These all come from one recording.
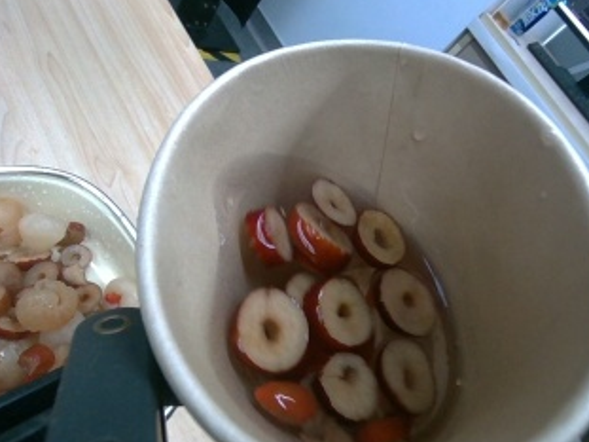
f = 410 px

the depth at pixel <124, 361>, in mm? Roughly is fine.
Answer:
Roughly 63 millimetres.
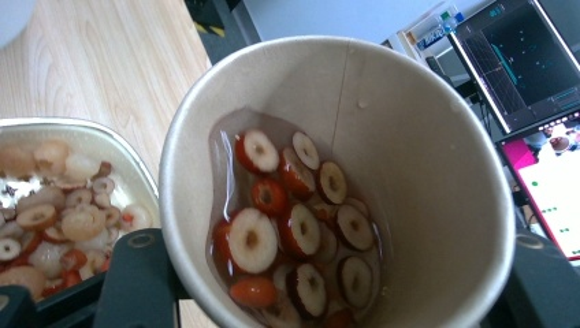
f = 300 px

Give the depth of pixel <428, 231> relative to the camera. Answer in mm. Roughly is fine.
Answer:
Roughly 85 millimetres.
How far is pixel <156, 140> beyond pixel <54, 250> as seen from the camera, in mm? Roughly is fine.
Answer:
Roughly 212 millimetres.
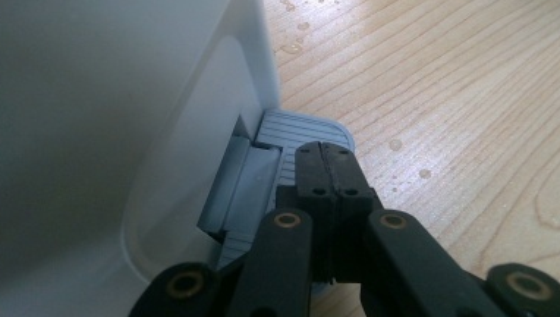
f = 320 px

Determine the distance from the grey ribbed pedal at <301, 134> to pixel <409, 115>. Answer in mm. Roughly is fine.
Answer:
Roughly 54 millimetres.
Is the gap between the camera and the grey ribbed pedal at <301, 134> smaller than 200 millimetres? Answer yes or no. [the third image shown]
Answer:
Yes.
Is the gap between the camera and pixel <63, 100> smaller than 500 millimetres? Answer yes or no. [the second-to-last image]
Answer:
Yes.
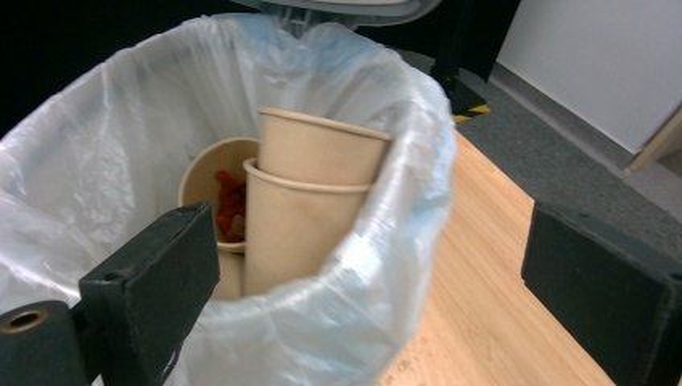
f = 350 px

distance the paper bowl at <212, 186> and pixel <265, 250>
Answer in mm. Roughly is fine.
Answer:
Roughly 105 millimetres.
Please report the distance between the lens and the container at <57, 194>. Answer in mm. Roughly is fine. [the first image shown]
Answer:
Roughly 211 millimetres.
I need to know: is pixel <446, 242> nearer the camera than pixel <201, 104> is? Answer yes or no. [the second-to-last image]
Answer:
No.
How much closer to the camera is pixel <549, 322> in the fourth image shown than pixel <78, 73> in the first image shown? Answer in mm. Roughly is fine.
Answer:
62 millimetres.
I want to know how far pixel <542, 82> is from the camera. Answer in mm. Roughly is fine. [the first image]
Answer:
Roughly 1153 millimetres.
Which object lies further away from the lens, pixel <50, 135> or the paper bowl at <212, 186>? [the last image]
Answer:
The paper bowl at <212, 186>.
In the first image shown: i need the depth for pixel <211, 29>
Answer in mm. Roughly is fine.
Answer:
Roughly 1633 millimetres.
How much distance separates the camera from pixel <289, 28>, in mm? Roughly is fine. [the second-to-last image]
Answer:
Roughly 174 millimetres.
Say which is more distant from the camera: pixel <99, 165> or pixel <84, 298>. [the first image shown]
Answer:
Pixel <99, 165>.
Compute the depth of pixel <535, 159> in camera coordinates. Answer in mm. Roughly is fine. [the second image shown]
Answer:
Roughly 1359 millimetres.
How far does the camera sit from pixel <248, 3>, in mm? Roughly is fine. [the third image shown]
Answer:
Roughly 87 millimetres.
